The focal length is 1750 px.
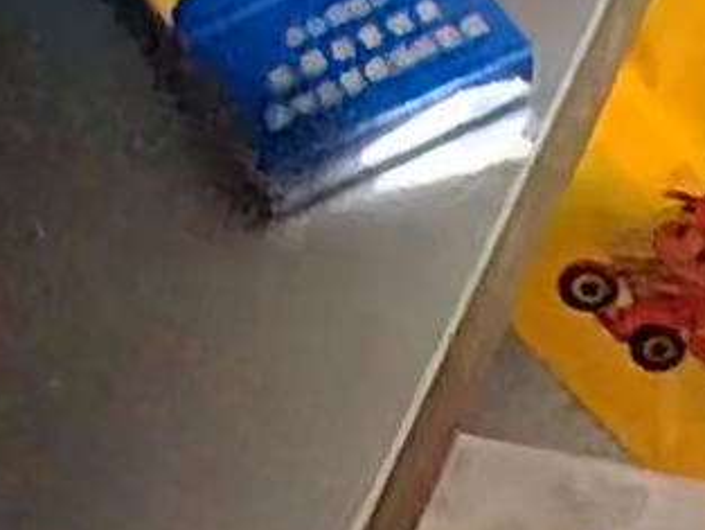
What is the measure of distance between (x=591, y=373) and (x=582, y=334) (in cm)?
1.7

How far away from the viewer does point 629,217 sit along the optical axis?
2.179 feet

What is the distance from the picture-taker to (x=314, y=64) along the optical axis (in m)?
0.312

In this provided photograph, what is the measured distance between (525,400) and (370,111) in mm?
308

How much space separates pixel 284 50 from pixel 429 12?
0.027m

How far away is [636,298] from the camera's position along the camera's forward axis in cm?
63.9

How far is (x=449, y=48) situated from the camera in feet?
1.027

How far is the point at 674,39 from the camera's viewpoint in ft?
2.193

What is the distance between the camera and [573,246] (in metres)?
0.660

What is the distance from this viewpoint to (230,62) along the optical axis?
0.315 metres

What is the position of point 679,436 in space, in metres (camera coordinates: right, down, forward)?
(0.112, 0.059, 0.600)

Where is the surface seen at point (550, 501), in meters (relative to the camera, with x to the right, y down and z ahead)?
(0.062, 0.074, 0.553)

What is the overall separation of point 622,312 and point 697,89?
0.097 m

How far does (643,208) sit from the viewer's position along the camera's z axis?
26.20 inches

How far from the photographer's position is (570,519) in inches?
21.73

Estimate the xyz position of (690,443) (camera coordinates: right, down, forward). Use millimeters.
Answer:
(116, 61, 599)
